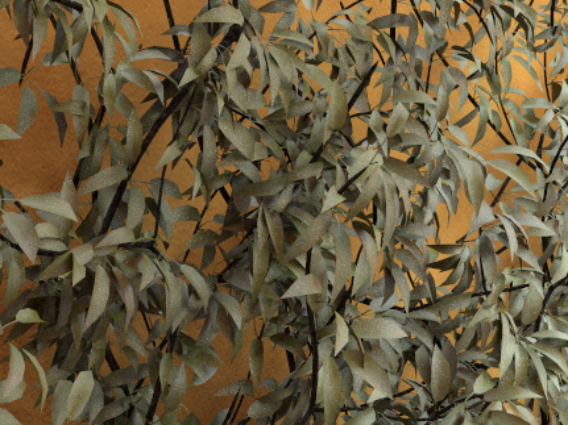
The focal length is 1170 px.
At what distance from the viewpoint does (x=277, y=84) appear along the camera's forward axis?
156 centimetres

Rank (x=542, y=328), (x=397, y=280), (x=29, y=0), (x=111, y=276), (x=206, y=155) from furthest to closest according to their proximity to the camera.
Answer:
(x=542, y=328)
(x=397, y=280)
(x=206, y=155)
(x=111, y=276)
(x=29, y=0)

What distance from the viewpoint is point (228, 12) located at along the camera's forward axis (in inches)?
59.1

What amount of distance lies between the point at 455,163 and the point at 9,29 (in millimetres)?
759

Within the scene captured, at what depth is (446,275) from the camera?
239cm

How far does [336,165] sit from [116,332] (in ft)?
1.21

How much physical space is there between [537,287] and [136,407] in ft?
1.90

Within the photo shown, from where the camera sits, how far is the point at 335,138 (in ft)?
5.64

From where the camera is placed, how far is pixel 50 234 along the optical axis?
131 centimetres

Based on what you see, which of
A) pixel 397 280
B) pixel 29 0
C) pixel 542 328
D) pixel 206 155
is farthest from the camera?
pixel 542 328

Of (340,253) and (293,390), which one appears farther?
(293,390)

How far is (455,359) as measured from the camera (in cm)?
178

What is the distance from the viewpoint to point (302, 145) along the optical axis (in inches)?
66.2

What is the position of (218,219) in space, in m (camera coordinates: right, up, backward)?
(-0.10, -0.01, -1.70)

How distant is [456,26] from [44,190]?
2.77 feet

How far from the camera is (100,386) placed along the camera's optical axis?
1600 millimetres

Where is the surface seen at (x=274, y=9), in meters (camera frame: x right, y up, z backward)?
(-0.01, 0.30, -1.70)

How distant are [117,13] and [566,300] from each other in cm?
89

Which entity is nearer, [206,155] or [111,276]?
[111,276]

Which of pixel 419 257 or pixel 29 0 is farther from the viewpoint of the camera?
pixel 419 257

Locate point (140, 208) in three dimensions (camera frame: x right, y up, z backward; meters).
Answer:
(-0.18, 0.00, -1.48)

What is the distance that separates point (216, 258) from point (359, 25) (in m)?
0.48

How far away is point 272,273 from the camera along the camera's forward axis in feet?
5.32
